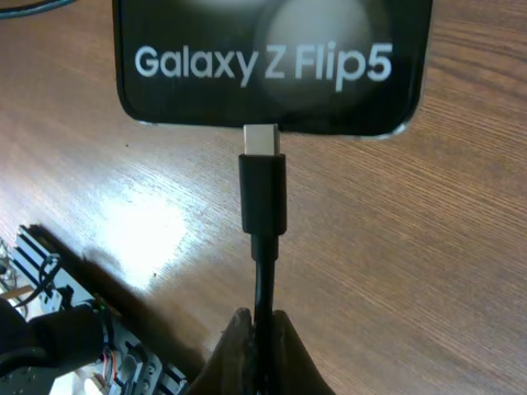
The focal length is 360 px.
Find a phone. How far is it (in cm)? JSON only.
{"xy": [306, 66], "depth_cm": 7.3}
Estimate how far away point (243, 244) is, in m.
0.333
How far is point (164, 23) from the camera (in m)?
0.080
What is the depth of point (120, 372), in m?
0.362
